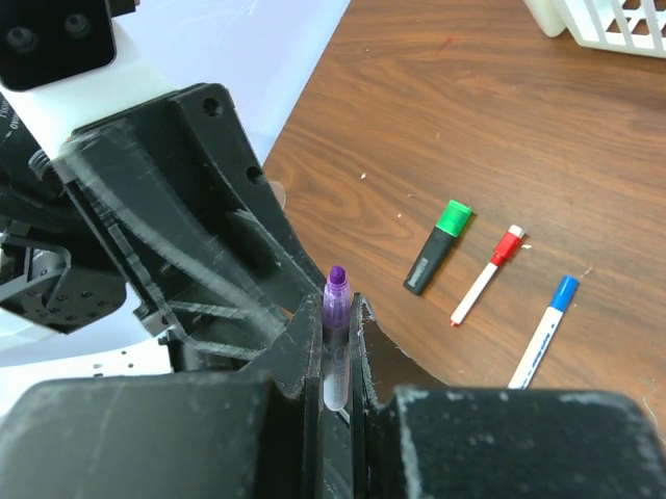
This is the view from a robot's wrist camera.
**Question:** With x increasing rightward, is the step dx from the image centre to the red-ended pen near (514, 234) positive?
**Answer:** Yes

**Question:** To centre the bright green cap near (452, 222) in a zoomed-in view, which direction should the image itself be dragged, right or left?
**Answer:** Left

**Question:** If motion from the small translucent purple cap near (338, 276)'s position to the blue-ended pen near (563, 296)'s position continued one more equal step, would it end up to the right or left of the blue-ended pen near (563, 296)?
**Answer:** Right

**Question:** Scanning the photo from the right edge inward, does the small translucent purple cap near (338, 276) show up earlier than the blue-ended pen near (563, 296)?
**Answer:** No

